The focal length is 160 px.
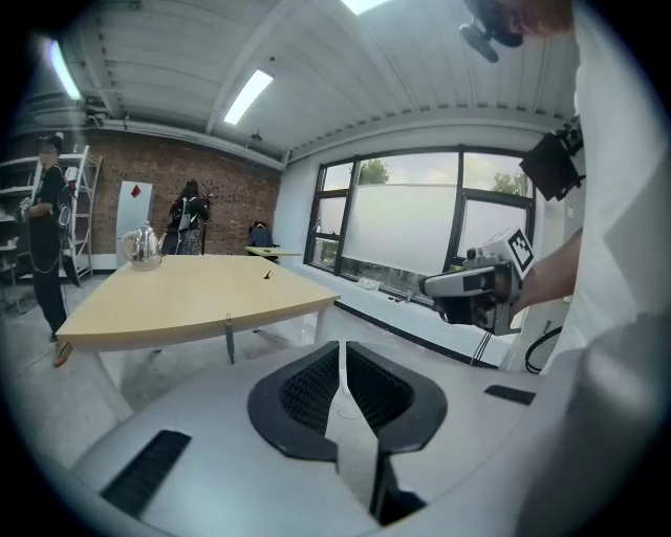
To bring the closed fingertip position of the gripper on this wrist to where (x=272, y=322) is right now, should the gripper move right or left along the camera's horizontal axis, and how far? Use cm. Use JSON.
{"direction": "left", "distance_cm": 22.8}

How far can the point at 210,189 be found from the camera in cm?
235.2

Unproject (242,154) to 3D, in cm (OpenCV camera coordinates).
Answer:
(-189.0, -226.4, 247.2)

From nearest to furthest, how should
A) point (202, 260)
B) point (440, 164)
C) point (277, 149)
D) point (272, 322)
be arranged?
1. point (272, 322)
2. point (202, 260)
3. point (440, 164)
4. point (277, 149)

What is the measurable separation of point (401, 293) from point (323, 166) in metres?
2.84

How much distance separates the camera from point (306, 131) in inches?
87.59

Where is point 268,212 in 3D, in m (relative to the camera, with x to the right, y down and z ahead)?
(-1.602, -1.303, 3.407)

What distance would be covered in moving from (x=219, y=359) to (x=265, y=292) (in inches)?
34.57

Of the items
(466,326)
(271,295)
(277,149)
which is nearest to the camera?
(271,295)

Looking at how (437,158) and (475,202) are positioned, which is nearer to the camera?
(475,202)

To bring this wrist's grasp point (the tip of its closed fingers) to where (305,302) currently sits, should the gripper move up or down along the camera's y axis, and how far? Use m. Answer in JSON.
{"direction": "down", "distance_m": 0.078}

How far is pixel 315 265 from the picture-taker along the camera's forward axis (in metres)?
3.15

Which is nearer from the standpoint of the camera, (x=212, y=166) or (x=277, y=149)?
(x=212, y=166)

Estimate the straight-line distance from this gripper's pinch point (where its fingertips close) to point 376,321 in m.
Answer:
2.01

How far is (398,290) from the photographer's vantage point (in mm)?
2096

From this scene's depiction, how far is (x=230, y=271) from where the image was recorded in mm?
778

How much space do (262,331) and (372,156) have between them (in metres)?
2.87

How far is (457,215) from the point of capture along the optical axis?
1515 mm

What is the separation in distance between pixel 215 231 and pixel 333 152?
270.4cm

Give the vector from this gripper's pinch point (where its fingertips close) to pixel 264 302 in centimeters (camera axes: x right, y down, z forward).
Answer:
(-26.4, 6.8, 41.0)

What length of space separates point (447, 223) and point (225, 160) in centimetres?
393.7

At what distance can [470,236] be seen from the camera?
58.07 inches

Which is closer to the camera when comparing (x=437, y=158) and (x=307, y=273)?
(x=437, y=158)

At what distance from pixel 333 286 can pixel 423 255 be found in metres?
1.35

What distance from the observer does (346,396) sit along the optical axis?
34.49 inches

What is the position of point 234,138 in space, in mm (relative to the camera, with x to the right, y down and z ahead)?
(-1996, -2501, 2220)

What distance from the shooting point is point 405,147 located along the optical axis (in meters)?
1.83
